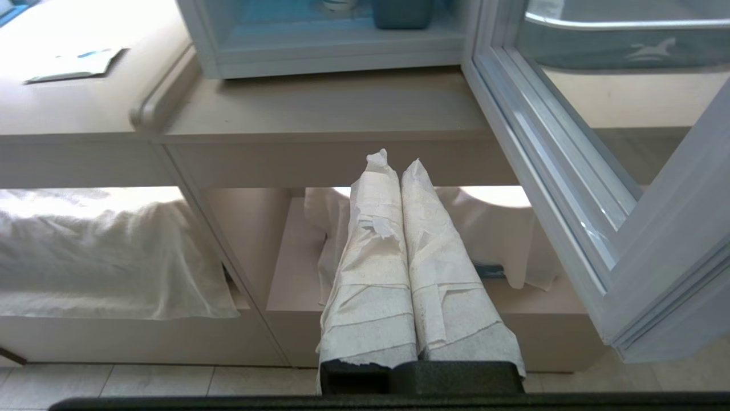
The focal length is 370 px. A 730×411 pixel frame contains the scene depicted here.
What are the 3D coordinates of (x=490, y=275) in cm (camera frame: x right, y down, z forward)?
(27.8, 15.5, 83.0)

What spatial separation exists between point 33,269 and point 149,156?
65.5cm

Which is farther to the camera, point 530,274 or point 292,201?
point 292,201

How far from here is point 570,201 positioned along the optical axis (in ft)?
0.882

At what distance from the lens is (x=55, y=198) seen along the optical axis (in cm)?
82.3

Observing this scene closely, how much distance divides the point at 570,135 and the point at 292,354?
0.930 m

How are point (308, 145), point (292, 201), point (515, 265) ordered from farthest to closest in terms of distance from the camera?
point (292, 201) → point (515, 265) → point (308, 145)

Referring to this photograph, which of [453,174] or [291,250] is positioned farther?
[291,250]

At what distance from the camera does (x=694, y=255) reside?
0.166 m

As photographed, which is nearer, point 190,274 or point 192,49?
point 192,49

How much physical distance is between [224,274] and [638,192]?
79.8 centimetres

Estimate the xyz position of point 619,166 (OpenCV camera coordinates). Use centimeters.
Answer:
(18.6, -2.9, 27.1)

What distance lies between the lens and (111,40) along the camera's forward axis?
64.0cm

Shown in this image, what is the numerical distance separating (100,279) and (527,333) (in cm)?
100.2

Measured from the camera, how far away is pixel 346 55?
19.09 inches

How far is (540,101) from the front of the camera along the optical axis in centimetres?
34.0

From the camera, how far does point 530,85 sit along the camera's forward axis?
361mm

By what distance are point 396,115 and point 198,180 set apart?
0.291m

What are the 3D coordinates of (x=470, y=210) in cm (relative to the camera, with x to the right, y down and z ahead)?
(19.6, 0.9, 69.7)

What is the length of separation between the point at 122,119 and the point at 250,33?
198 mm

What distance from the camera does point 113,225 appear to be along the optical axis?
0.786 meters

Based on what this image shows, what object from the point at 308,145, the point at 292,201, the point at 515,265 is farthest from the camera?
the point at 292,201

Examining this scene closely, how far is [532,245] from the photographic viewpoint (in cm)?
71.3
